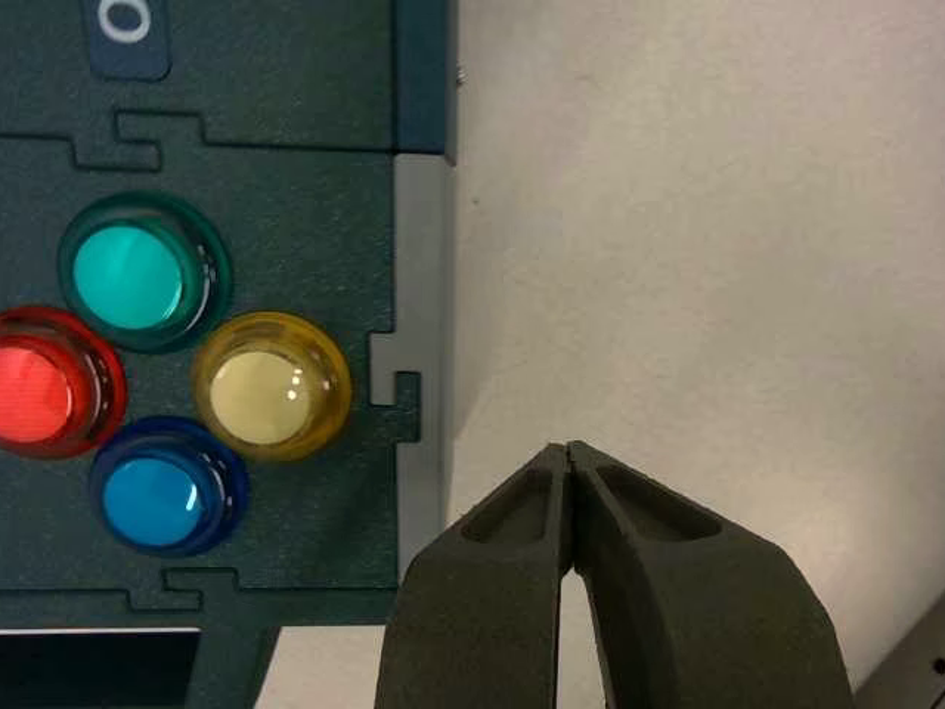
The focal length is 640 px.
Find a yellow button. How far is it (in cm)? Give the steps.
Position in the image: (272, 387)
Edge pixels: (194, 385), (350, 385)
Span in the image = 350 − 194 = 156 px
True span ≈ 3.2 cm
Depth = focal length × true span ÷ span in the image = 640 × 3.2 ÷ 156 = 13.1 cm
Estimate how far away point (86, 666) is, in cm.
16.5
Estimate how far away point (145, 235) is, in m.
0.121
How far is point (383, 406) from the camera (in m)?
0.141
